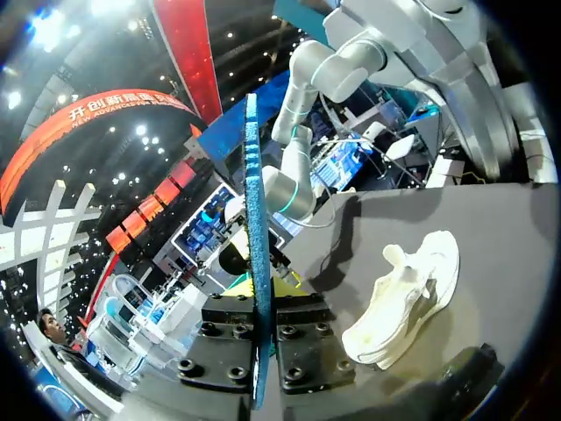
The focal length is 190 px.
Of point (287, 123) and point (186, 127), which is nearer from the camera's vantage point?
point (287, 123)

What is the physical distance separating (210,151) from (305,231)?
1.910 metres

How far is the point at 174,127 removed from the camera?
4.646 m

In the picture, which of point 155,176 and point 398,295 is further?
point 155,176

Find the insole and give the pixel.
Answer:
[256, 264]

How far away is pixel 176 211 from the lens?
5.886 metres

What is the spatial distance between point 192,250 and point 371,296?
653.0cm

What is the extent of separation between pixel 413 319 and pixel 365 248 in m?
0.323

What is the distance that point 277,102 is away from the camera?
7.835ft

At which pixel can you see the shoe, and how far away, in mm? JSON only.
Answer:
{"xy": [403, 299], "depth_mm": 198}

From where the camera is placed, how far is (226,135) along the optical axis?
91.59 inches

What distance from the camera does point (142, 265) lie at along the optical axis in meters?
5.426

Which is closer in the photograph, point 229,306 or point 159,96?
point 229,306

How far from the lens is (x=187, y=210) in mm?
5987

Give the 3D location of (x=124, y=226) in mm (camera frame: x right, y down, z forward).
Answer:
(-5659, 627, 5310)

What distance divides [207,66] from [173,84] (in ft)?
3.996

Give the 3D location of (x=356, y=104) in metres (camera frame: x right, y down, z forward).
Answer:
(2.153, -2.781, 3.996)

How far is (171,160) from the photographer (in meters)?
5.556

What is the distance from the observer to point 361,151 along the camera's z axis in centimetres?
244.0
